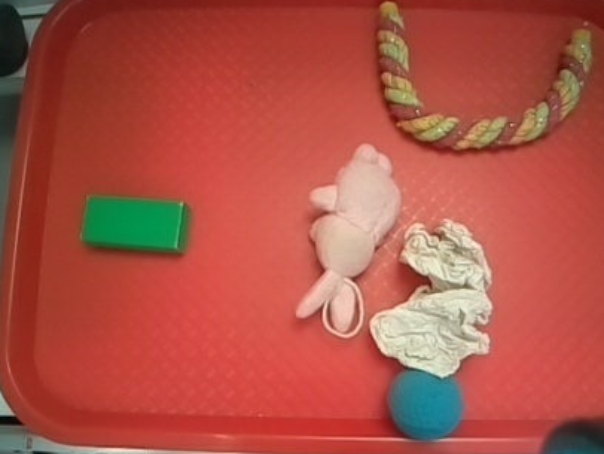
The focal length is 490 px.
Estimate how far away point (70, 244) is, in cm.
29.3
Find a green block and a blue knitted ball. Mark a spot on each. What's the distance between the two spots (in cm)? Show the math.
Green block: at (136, 224), depth: about 28.4 cm
Blue knitted ball: at (424, 405), depth: about 26.3 cm
Gap across the image: about 19.3 cm
Depth gap = 28.4 - 26.3 = 2.1 cm
Total distance = sqrt(gap across the image^2 + depth gap^2) = sqrt(19.3^2 + 2.1^2) = 19.4 cm
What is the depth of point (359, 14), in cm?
30.7
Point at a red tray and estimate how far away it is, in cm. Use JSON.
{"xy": [203, 36], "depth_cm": 30.5}
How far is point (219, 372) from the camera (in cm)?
28.6
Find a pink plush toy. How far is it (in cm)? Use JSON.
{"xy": [347, 238], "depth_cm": 26.5}
